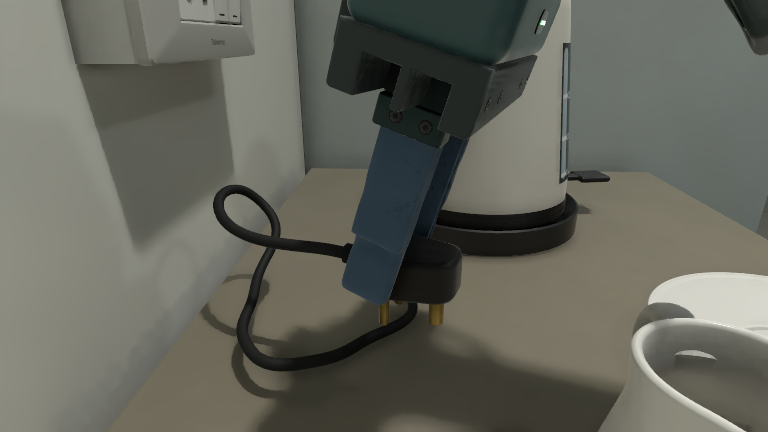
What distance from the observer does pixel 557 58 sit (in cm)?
35.1

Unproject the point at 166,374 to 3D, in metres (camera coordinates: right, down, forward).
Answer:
(-0.114, 0.083, 0.242)

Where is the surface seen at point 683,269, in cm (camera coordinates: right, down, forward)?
(22.8, 4.1, 35.0)

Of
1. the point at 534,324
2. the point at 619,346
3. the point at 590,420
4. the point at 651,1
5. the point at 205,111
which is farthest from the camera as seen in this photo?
the point at 651,1

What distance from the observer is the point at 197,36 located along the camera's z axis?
247 mm

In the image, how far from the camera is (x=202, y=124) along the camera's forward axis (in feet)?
1.118

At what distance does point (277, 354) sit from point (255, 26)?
0.335m

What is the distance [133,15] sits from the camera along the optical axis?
20.1 cm

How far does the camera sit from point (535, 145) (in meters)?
0.358

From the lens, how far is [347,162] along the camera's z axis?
26.26 inches

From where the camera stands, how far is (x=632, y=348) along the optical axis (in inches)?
5.25

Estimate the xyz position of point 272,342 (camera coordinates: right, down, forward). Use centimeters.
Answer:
(-6.5, 7.3, 26.7)

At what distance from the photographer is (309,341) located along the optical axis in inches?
10.54

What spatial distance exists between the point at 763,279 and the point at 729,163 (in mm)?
431

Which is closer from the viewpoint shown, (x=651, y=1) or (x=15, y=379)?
(x=15, y=379)

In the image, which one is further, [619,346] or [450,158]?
[619,346]

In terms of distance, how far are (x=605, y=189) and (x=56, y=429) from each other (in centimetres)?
53.7

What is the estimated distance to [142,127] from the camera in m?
0.265

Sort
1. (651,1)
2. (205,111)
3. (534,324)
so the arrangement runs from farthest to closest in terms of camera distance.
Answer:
1. (651,1)
2. (205,111)
3. (534,324)

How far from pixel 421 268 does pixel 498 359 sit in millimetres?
94

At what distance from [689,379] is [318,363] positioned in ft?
0.489

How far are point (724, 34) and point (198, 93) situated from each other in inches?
24.83

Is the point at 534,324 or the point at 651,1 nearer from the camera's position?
the point at 534,324
